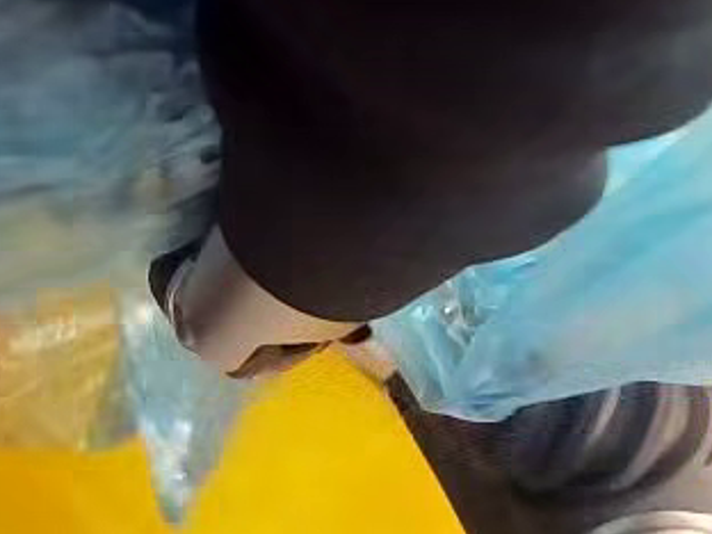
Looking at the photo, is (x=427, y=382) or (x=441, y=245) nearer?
(x=441, y=245)

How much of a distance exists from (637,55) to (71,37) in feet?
0.27

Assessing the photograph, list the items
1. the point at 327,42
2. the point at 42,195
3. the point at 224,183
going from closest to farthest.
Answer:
the point at 327,42
the point at 224,183
the point at 42,195

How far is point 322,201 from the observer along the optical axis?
87 mm

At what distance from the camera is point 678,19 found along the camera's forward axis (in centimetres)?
6.7

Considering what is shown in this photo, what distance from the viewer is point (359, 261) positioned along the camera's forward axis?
9.3 cm

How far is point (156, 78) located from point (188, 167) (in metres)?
0.02

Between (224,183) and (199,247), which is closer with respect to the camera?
(224,183)

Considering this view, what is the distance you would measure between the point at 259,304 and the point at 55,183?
4.6 cm

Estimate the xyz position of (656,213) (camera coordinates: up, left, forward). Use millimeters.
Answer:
(9, -49, 125)

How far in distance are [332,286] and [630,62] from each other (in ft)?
0.15

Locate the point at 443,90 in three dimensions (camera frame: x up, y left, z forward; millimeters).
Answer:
(17, -8, 69)

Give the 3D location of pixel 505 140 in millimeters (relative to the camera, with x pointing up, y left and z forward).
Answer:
(13, -15, 74)

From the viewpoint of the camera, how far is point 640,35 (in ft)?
0.22

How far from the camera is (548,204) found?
0.268 feet

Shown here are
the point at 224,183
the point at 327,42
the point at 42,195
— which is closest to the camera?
the point at 327,42

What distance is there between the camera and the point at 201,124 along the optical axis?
112 mm

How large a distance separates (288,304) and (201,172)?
3.3 cm

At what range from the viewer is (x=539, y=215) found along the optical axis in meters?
0.08

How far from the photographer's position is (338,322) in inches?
4.11

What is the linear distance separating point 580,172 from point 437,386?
0.06 metres

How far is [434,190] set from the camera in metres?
0.08
